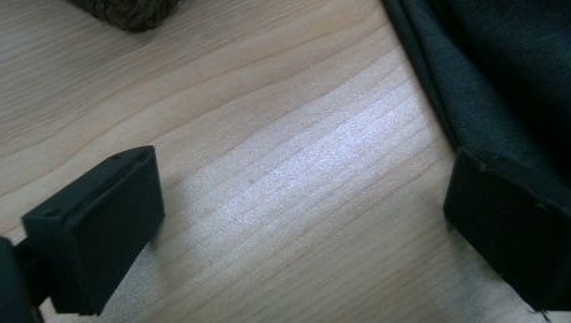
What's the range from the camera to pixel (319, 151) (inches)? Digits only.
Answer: 4.1
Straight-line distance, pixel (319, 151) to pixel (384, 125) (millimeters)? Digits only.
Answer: 27
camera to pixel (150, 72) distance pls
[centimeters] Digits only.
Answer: 11.7
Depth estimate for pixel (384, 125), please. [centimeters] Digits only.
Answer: 10.9
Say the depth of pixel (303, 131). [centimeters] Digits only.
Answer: 10.8
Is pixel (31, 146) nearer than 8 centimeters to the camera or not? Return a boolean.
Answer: false
